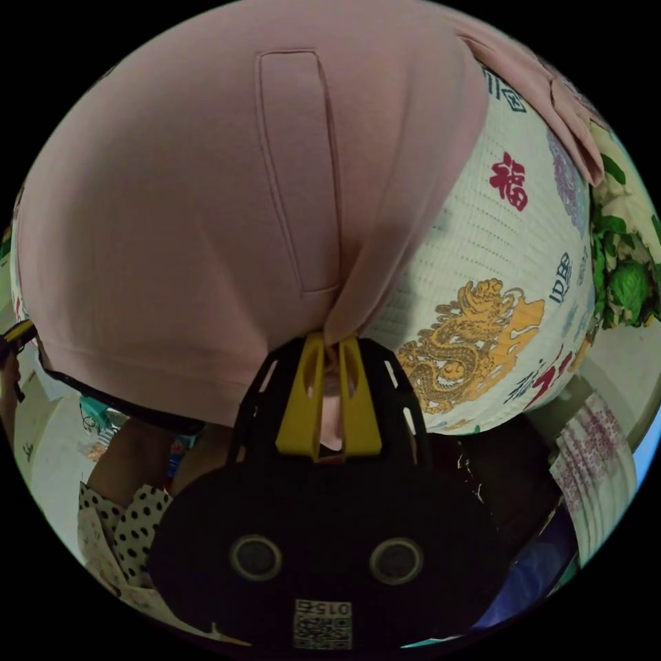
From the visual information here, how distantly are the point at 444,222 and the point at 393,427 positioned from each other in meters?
0.12

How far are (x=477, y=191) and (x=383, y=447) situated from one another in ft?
0.51

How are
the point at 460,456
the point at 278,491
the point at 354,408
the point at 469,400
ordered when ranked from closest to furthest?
the point at 278,491 → the point at 354,408 → the point at 469,400 → the point at 460,456

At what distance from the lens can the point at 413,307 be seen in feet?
0.42

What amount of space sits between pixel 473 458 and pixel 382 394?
0.45 m

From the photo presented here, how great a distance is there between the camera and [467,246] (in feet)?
0.34

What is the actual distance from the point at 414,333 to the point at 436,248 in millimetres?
64

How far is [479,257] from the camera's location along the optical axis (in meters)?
0.11

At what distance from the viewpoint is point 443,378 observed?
0.17 metres

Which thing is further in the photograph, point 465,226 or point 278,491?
point 465,226

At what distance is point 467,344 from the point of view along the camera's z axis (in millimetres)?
147

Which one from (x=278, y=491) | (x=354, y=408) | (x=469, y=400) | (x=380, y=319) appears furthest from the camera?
(x=469, y=400)

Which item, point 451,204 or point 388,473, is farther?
point 451,204

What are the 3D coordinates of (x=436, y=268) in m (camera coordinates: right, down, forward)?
(0.071, -0.045, 0.113)

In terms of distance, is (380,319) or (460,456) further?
(460,456)

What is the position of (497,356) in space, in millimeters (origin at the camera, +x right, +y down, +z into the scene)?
(173, 21, 155)

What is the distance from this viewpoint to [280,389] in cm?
8.0

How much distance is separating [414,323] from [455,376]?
0.274ft

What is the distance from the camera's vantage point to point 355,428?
0.07 m

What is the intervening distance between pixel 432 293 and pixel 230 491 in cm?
14.9

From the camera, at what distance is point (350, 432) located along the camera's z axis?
64 mm

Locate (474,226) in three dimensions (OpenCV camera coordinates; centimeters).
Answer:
(9.7, -7.3, 9.6)

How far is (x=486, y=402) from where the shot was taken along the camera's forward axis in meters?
0.21
